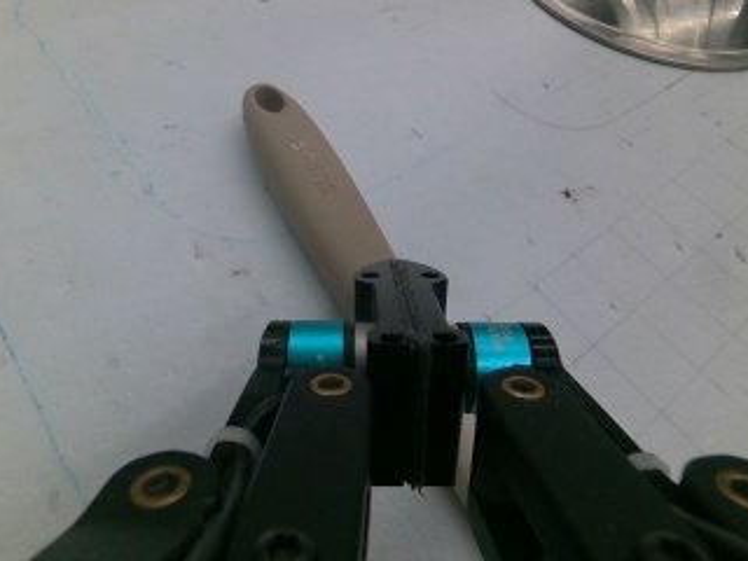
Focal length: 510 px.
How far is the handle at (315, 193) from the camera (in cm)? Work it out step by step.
True span ≈ 2.1 cm
Edge pixels: (284, 212), (347, 175)
Apparent span = √((347 - 284)² + (212 - 175)²) = 73 px
Distance from the camera = focal length × true span / apparent span = 510 × 2.1 / 73 = 14.7 cm
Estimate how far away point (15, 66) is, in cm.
18.6
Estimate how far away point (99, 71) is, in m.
0.188
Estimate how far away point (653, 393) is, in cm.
13.8
